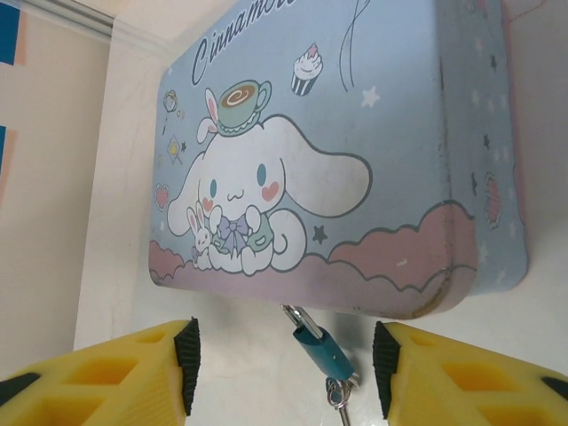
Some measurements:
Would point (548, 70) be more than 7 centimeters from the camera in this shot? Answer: Yep.
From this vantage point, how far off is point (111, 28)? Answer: 68.5 centimeters.
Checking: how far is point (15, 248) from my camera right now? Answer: 61.5 centimeters.
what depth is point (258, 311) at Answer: 24.0 centimeters.
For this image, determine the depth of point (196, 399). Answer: 29.0 centimeters.
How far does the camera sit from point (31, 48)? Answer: 61.9 centimeters.
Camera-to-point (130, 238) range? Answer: 44.9 centimeters.
